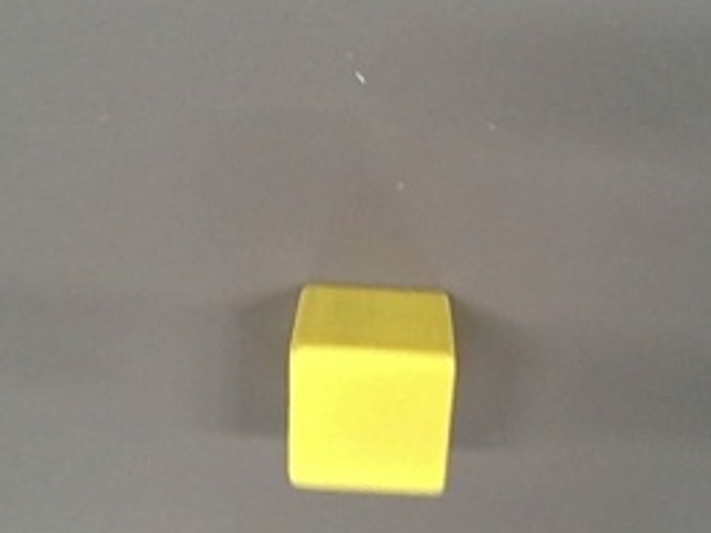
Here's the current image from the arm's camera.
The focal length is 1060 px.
<question>depth of the spot at x=4, y=384
Use cm. Answer in a sentence.</question>
<answer>Measured from the camera, the spot at x=4, y=384 is 37.2 cm away.</answer>
<question>Depth estimate for the small bright-yellow cube, please. Use cm. Answer in a sentence.</question>
<answer>The camera is separated from the small bright-yellow cube by 31.0 cm.</answer>
